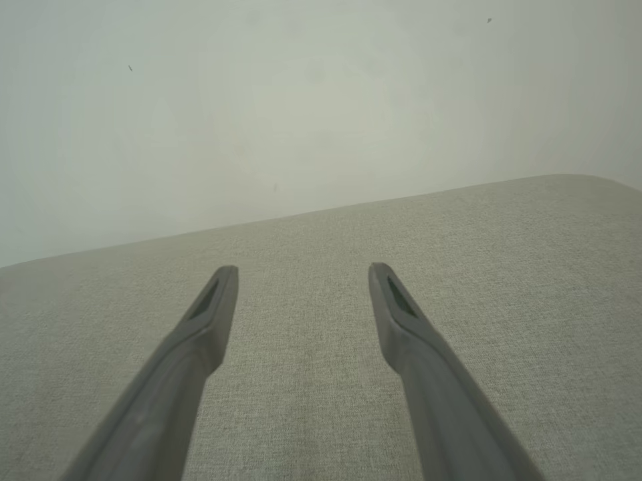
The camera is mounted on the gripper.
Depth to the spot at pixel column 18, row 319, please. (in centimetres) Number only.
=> 33.6
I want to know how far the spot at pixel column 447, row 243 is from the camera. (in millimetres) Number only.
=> 325
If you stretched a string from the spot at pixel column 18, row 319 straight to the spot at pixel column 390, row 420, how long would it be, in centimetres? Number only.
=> 40.2
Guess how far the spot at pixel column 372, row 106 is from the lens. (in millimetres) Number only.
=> 585
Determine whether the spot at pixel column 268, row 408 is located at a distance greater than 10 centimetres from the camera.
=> yes
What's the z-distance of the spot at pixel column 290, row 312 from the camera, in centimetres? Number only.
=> 27.1
